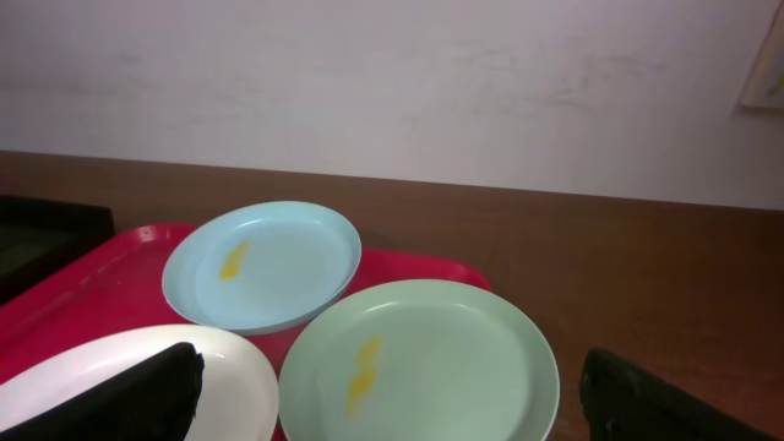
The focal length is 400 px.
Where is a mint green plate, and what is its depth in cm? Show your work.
Position in the image: (420, 363)
Opposite edges: (284, 360), (554, 360)
Span in pixels = 554 - 284 = 270 px
Actual span: about 18.6 cm
Distance from the camera = focal length * actual span / span in pixels = 400 * 18.6 / 270 = 27.6 cm
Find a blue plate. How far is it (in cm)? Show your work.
Position in the image: (260, 270)
Opposite edges: (166, 300), (358, 236)
Span in pixels = sqrt((358 - 166)^2 + (300 - 236)^2) = 202 px
Actual span: about 18.4 cm
Distance from the camera = focal length * actual span / span in pixels = 400 * 18.4 / 202 = 36.4 cm
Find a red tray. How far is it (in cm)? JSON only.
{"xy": [99, 299], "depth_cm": 37.4}
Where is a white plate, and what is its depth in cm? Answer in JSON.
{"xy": [238, 399], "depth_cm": 27.4}
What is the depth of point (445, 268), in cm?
40.5
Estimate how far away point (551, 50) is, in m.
0.522
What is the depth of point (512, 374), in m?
0.279
